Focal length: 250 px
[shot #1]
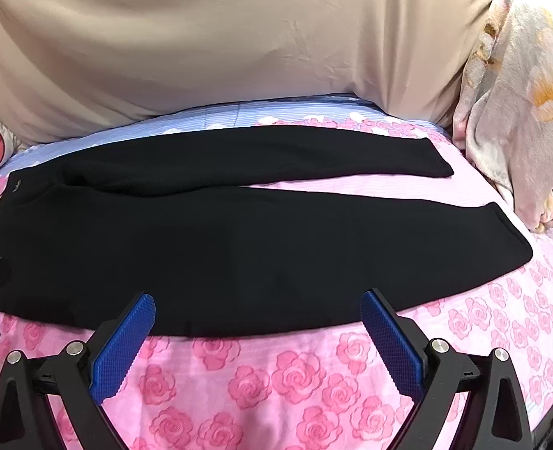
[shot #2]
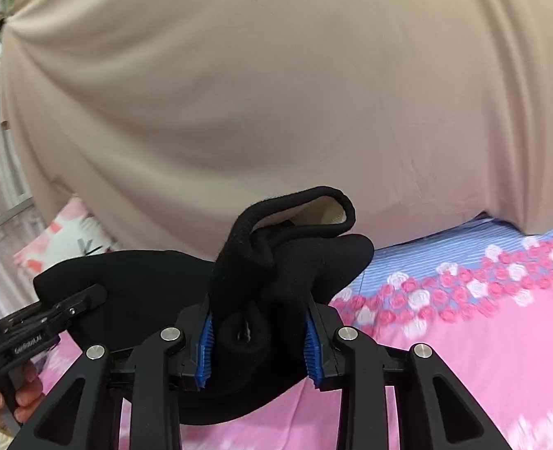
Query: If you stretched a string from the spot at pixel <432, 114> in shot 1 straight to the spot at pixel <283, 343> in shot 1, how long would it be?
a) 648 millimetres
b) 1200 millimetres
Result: a
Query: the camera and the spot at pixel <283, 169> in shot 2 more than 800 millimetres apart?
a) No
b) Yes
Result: a
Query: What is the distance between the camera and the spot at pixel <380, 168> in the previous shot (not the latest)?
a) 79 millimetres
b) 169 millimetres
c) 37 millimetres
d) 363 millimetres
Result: d
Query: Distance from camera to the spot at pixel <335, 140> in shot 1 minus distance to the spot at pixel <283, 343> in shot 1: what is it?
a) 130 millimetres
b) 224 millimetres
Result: b
